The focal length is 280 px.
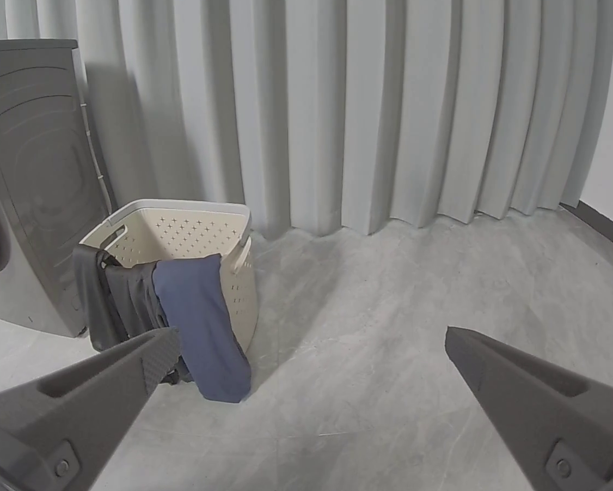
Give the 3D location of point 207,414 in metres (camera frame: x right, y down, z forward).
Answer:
(-0.224, 0.401, 0.607)

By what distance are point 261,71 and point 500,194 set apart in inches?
45.38

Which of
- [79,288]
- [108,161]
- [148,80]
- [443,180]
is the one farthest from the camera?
[443,180]

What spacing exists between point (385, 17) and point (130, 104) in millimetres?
971

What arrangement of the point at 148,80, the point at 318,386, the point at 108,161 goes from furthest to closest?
the point at 108,161 > the point at 148,80 > the point at 318,386

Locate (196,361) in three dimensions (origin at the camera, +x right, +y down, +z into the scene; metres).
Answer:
(-0.214, 0.236, 0.537)

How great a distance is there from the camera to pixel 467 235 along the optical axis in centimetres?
116.7

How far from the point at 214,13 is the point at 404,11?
26.04 inches

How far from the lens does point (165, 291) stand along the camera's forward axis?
47.7cm

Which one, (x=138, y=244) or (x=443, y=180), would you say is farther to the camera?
(x=443, y=180)

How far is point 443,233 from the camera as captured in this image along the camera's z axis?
118.5 cm

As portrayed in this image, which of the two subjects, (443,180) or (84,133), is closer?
(84,133)

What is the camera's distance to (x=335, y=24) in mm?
731

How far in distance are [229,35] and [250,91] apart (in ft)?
0.704

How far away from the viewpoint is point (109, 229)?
25.31 inches

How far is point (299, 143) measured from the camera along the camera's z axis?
0.982m

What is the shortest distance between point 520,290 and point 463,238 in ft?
1.133

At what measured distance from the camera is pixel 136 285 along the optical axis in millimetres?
512

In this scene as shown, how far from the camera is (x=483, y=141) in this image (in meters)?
0.968

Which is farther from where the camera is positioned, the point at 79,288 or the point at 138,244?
the point at 138,244

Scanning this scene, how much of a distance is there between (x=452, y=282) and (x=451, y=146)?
55.3cm

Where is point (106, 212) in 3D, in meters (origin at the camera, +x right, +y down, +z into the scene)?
(-0.706, -0.091, 0.874)

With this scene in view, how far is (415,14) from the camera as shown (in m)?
0.737
